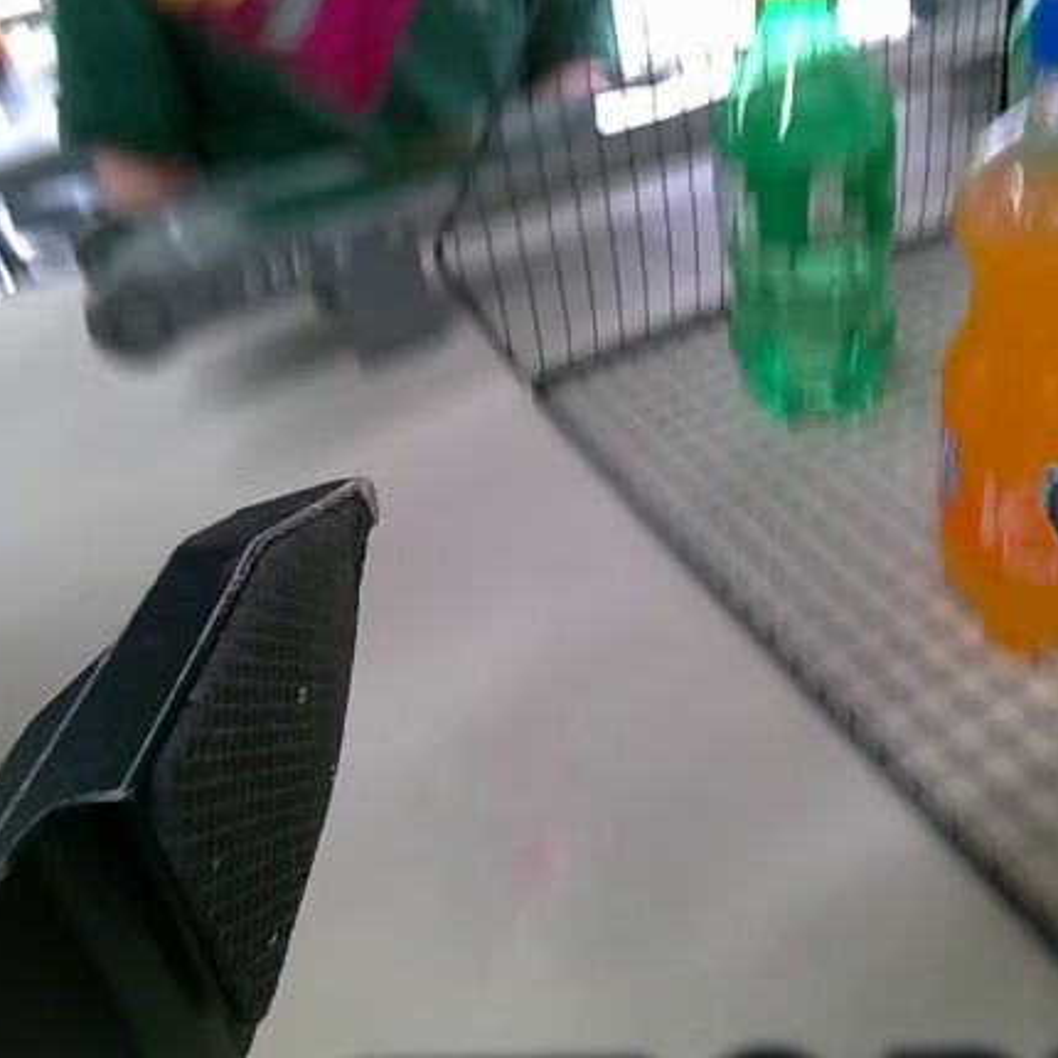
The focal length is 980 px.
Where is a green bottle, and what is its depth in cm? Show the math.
Location: (810, 188)
Opposite edges: (714, 178), (894, 178)
Span in pixels = 894 - 714 = 180 px
True span ≈ 6.4 cm
Distance from the camera = focal length · true span / span in pixels = 980 · 6.4 / 180 = 34.8 cm
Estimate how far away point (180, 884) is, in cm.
6.0
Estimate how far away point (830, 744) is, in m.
0.253
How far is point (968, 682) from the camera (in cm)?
26.2
